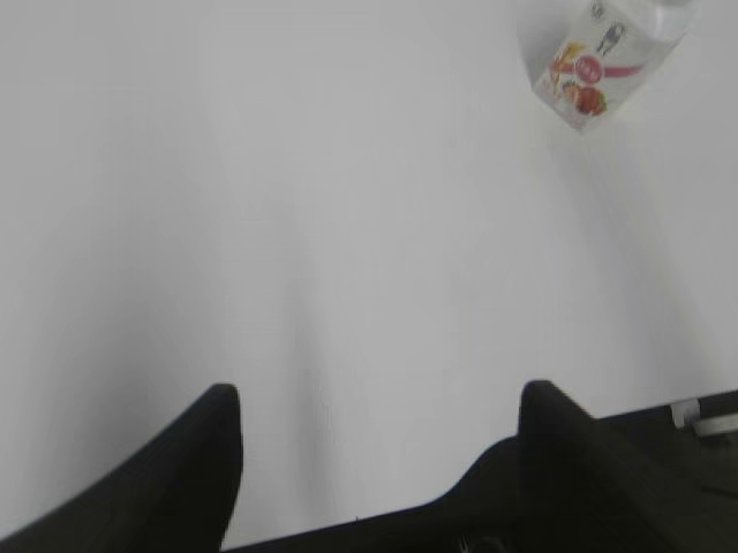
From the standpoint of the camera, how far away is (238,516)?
29.4 centimetres

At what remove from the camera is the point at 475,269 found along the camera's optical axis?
359 millimetres

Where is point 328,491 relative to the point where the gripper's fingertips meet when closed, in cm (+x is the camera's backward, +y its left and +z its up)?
(-18.3, 2.4, -8.9)

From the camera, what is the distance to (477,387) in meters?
0.331

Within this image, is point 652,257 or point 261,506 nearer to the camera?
point 261,506

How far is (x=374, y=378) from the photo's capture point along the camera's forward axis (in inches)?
12.87

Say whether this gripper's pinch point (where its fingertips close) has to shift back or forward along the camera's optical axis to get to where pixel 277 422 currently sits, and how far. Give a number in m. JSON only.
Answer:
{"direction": "forward", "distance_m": 0.193}

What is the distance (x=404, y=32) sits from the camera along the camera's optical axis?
16.70 inches

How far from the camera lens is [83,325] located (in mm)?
322

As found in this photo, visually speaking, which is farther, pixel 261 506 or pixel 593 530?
pixel 261 506

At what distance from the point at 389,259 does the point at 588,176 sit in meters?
0.155

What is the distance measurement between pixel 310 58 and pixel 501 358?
24.6 centimetres

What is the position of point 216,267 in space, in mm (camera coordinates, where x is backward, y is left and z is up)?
(-343, 92, -6)

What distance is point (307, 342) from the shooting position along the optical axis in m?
0.331

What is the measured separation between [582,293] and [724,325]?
0.091 metres

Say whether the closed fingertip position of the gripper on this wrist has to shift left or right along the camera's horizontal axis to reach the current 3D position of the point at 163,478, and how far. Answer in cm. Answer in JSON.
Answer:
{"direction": "left", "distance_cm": 3.2}

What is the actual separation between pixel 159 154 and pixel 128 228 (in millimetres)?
54

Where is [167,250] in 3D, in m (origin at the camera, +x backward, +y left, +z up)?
(-0.344, 0.121, 0.004)

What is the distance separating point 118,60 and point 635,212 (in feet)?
1.203

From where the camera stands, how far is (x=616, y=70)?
344mm

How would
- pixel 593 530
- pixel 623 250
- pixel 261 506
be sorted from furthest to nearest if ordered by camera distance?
pixel 623 250, pixel 261 506, pixel 593 530

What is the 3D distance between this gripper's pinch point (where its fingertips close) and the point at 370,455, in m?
0.205

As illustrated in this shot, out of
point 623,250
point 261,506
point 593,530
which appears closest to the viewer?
point 593,530

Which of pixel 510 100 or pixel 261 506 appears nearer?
pixel 261 506

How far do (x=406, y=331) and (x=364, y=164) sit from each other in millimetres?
117

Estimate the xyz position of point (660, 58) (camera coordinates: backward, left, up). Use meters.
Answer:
(-0.335, -0.170, 0.117)

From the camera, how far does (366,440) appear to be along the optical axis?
0.314m
